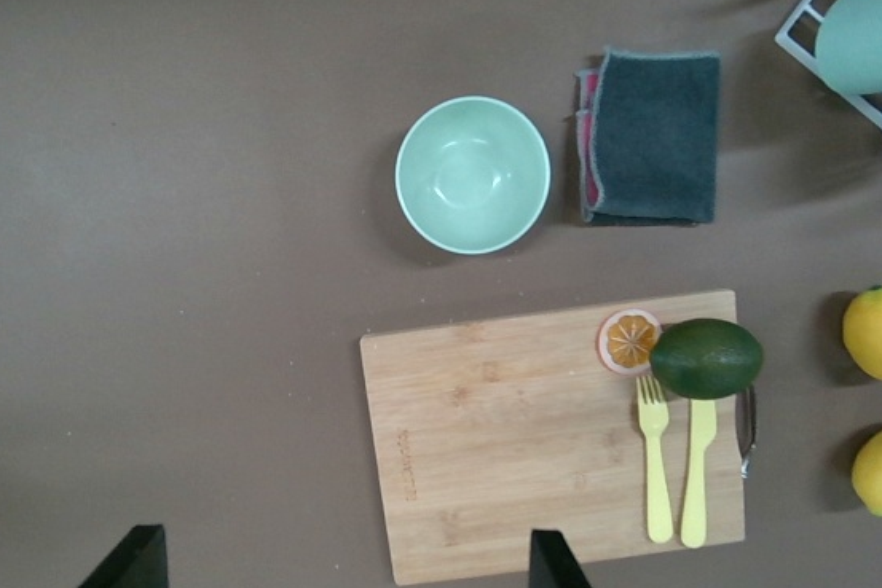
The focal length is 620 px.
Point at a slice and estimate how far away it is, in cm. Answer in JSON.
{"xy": [630, 333], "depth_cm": 53.0}
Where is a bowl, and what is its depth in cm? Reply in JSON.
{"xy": [474, 164], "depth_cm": 51.0}
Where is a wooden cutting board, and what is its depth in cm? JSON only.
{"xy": [506, 432], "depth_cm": 54.9}
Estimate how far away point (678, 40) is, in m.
0.510
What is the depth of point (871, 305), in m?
0.508
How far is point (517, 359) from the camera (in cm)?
53.9
